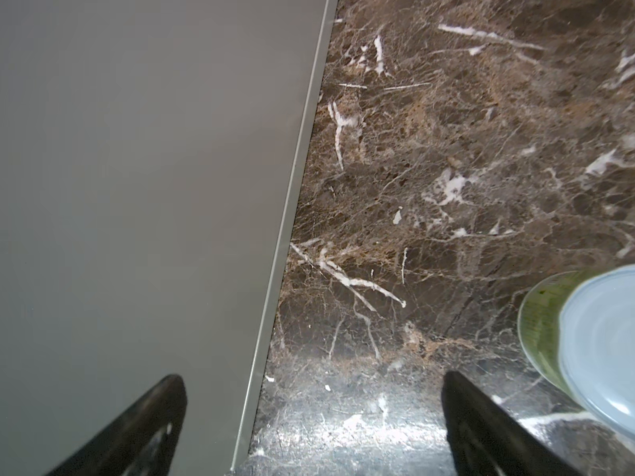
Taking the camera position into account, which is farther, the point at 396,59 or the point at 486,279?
the point at 396,59

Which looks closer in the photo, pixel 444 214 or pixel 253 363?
pixel 444 214

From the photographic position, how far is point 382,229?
0.23 metres

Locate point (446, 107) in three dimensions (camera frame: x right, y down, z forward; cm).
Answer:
(10.9, -10.4, 22.8)

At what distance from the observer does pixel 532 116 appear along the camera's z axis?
0.20 meters

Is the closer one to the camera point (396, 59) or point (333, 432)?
point (333, 432)

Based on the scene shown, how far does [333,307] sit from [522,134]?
19.6 cm

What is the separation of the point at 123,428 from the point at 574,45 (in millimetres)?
328

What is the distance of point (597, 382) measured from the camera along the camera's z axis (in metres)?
0.12

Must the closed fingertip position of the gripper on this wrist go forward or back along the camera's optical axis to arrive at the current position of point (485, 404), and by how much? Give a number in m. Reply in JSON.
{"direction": "back", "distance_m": 0.019}

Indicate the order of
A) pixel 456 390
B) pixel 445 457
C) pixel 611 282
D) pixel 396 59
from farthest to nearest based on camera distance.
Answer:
pixel 396 59, pixel 445 457, pixel 611 282, pixel 456 390

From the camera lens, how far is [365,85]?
0.26m

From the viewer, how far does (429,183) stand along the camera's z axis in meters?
0.22

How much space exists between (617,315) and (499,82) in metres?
0.17

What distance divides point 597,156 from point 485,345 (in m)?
0.14

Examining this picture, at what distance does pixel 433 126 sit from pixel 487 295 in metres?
0.14

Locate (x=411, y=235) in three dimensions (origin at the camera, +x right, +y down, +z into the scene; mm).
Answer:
(78, -2, 223)

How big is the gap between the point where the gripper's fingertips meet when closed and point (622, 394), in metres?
0.14

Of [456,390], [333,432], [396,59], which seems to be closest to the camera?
[456,390]

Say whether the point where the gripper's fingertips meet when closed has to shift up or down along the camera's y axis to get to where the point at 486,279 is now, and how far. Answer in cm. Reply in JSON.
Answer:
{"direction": "up", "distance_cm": 2.1}

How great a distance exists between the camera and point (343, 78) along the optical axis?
0.27 m

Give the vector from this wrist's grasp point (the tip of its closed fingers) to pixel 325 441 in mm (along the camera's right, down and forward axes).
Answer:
(9, 110, 130)

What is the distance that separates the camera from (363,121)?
0.25 meters

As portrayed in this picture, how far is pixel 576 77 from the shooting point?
0.646ft

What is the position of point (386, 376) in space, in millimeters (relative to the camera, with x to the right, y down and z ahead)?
(55, 104, 215)

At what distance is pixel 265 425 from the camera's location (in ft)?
0.80

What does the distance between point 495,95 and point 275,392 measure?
303mm
